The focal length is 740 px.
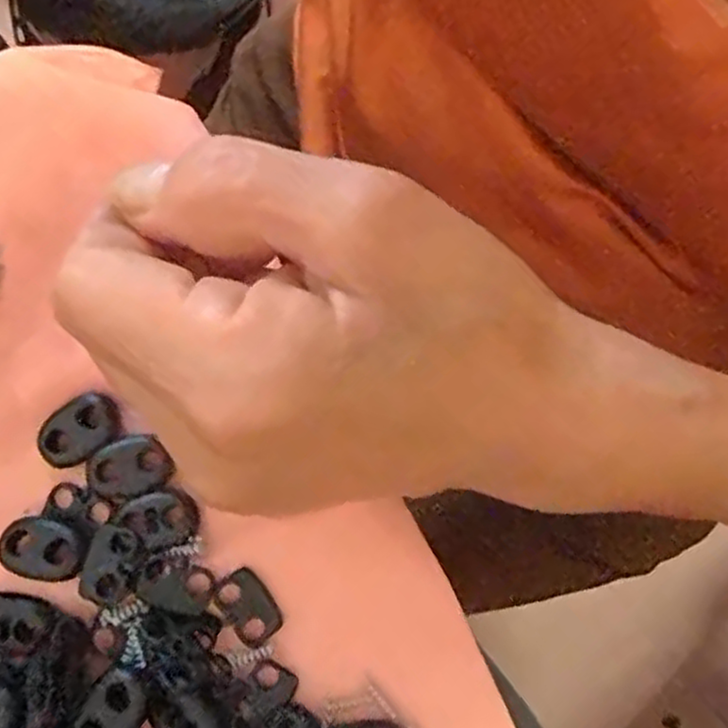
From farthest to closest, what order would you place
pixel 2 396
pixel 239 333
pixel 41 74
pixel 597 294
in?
pixel 597 294 > pixel 41 74 > pixel 2 396 > pixel 239 333

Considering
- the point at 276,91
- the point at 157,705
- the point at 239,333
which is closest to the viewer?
the point at 239,333

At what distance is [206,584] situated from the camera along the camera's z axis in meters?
0.183

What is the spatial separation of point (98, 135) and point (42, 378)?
75 millimetres

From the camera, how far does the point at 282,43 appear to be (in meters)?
0.401

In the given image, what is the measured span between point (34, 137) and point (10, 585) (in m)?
0.125

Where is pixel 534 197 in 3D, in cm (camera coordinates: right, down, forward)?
(6.6, -6.4, 28.6)

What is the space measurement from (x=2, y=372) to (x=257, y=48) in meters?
0.277

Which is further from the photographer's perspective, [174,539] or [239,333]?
[174,539]

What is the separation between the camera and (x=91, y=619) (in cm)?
17.9

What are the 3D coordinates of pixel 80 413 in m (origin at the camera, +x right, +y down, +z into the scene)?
(-0.074, 0.013, 0.192)

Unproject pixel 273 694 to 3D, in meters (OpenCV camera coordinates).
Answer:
(-0.022, 0.080, 0.180)

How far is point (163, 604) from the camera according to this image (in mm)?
182

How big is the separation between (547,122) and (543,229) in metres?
0.042

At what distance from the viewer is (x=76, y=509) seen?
18.8cm

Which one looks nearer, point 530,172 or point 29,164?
point 29,164

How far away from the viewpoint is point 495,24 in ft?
0.929

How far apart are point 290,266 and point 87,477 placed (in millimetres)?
87

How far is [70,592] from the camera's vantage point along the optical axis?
7.12 inches

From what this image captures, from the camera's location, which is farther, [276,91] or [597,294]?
[276,91]

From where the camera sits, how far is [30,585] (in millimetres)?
182

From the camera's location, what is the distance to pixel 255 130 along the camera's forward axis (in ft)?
1.292

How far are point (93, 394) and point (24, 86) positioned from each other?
97mm
